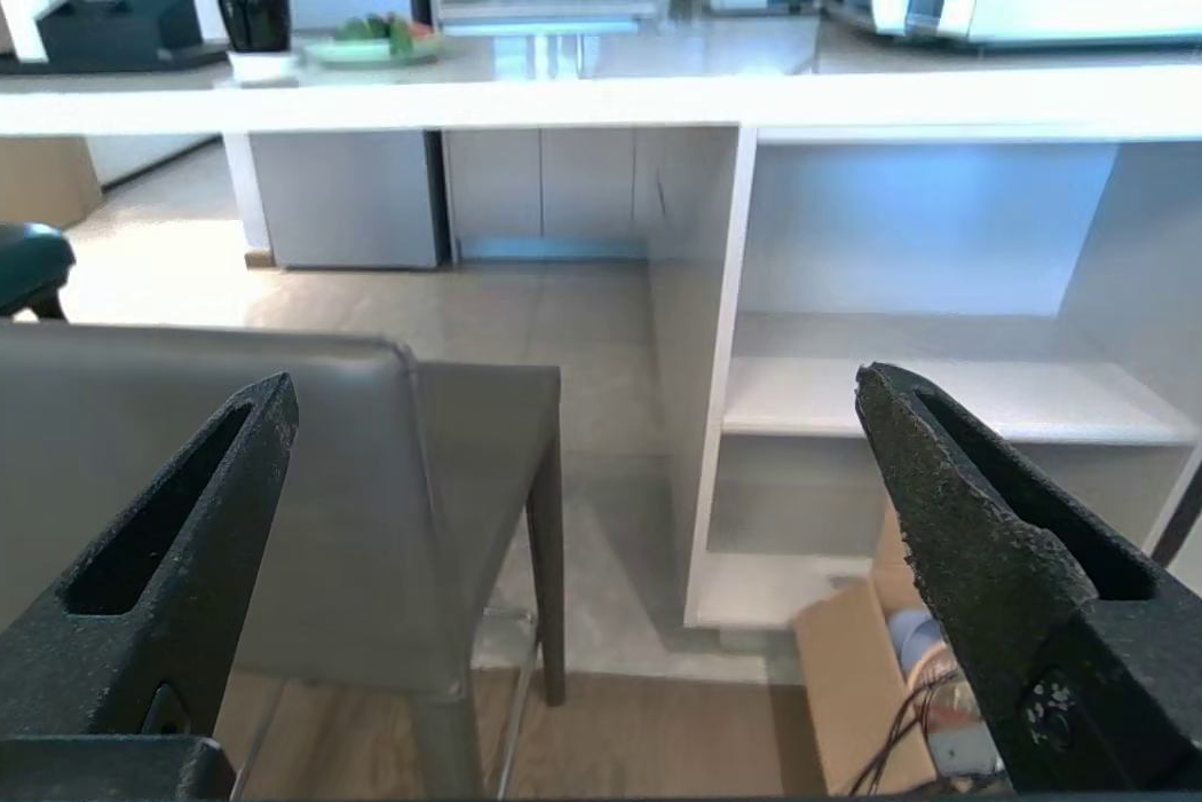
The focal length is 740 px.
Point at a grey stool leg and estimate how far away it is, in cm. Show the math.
Pixel: (444, 714)
Endpoints: (416, 748), (477, 738)
Apparent size = sqrt((477 - 416)^2 + (748 - 738)^2) = 62 px
Real size ≈ 4.3 cm
Distance = focal length * real size / apparent size = 740 * 4.3 / 62 = 51.3 cm
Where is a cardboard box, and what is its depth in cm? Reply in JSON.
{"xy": [846, 651], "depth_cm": 91.3}
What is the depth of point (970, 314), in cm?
110.5
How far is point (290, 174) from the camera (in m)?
2.452
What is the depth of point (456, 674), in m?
0.474
